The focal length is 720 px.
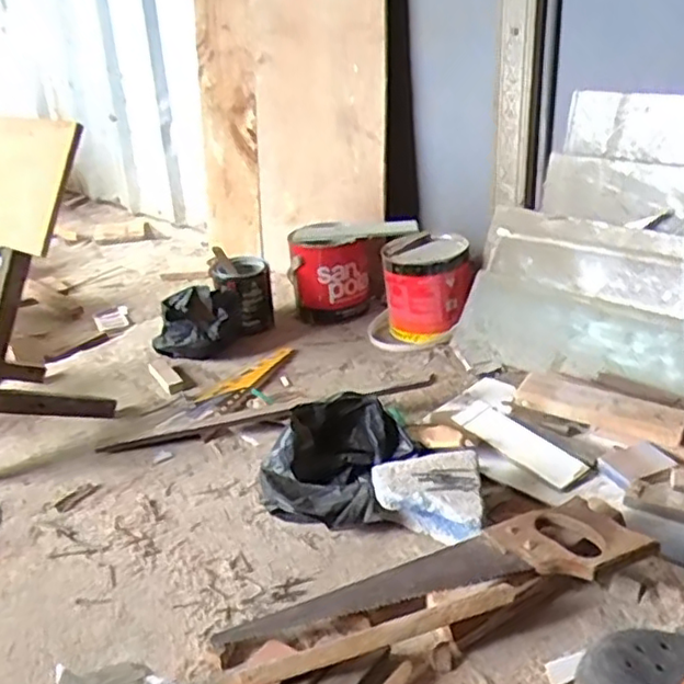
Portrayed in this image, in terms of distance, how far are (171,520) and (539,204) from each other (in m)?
0.797

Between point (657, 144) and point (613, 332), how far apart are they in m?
0.311

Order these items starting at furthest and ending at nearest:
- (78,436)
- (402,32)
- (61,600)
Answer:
(402,32), (78,436), (61,600)

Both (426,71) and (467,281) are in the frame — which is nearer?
(467,281)

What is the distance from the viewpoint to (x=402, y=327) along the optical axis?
1273 mm

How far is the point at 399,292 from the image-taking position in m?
1.264

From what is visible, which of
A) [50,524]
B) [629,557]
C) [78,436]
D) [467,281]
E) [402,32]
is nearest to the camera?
[629,557]

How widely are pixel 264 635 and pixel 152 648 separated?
0.388 feet

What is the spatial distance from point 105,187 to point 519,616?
201.6 centimetres

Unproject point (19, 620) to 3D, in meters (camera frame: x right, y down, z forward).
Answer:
(-0.338, 0.292, 0.756)

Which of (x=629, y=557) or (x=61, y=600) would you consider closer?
(x=629, y=557)

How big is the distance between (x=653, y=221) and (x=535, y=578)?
0.625m

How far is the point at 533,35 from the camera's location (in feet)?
3.942

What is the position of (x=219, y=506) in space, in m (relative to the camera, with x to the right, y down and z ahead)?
(-0.153, 0.207, 0.908)

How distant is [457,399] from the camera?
1081 millimetres

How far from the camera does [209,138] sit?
1.766 meters

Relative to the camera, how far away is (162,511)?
90.5 cm

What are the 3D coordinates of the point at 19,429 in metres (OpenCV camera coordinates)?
(-0.483, 0.130, 1.081)

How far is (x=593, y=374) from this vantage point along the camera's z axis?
1.062m

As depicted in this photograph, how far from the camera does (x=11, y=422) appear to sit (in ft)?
3.528

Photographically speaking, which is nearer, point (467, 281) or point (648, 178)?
point (648, 178)

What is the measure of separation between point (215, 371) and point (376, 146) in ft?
1.831

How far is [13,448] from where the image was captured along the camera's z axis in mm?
1046
